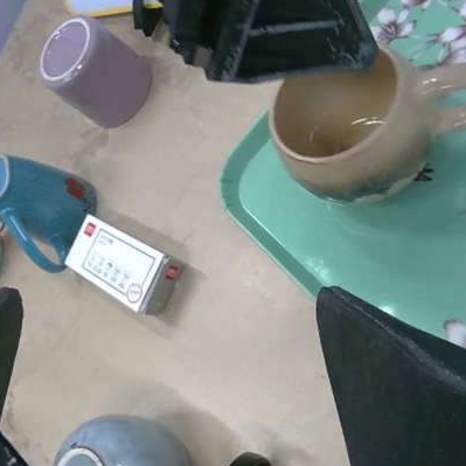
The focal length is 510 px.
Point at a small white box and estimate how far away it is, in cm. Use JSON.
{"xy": [123, 264], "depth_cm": 45.2}
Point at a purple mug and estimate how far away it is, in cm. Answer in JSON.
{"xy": [96, 70], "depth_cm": 49.3}
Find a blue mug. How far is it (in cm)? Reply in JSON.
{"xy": [33, 201], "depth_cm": 48.8}
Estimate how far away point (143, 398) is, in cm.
44.6
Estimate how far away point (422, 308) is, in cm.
33.4
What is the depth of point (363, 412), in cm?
11.3
